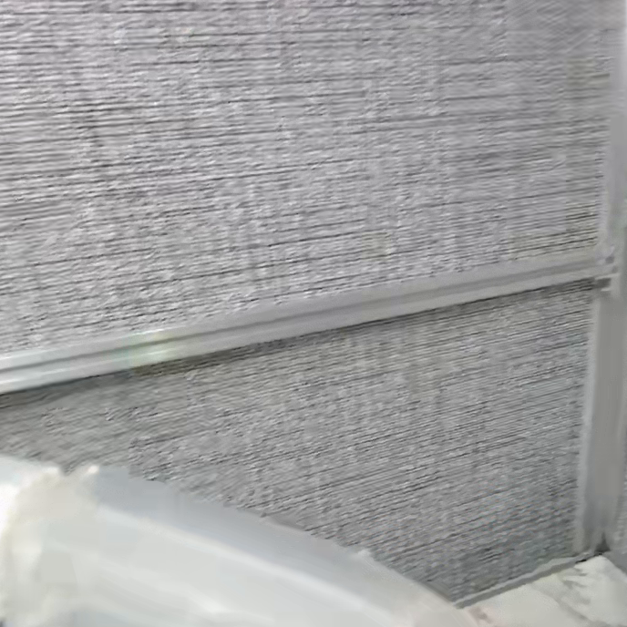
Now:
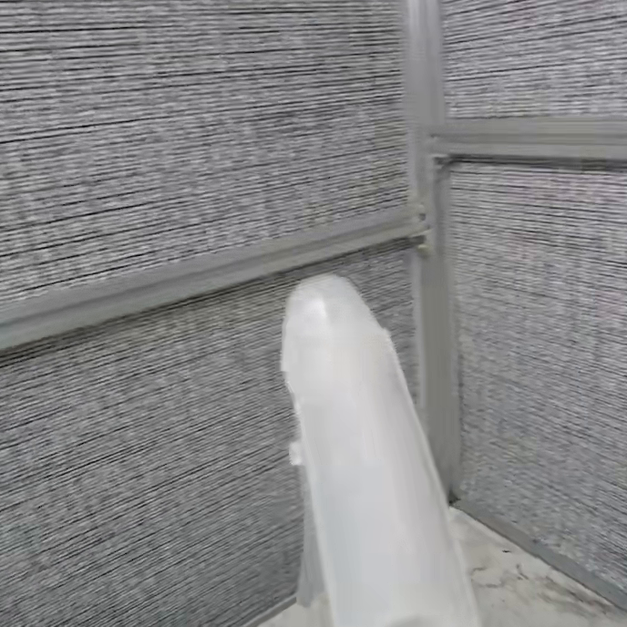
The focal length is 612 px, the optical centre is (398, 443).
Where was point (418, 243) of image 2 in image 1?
[602, 286]
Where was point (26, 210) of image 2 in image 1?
[253, 234]
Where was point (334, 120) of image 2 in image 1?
[533, 162]
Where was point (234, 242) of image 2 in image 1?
[421, 273]
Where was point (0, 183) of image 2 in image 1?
[236, 210]
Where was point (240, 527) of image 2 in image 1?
[391, 537]
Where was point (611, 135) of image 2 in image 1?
out of view
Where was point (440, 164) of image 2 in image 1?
out of view
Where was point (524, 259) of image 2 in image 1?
out of view
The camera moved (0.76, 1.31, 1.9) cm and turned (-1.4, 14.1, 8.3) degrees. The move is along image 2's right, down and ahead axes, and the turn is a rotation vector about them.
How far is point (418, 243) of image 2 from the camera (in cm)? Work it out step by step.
In image 1: (602, 286)
Lens distortion: small, but non-square pixels can throw off triangulation
Estimated depth: about 78.7 cm
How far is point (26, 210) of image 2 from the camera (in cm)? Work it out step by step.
In image 1: (253, 234)
Lens distortion: small, but non-square pixels can throw off triangulation
Estimated depth: about 52.2 cm
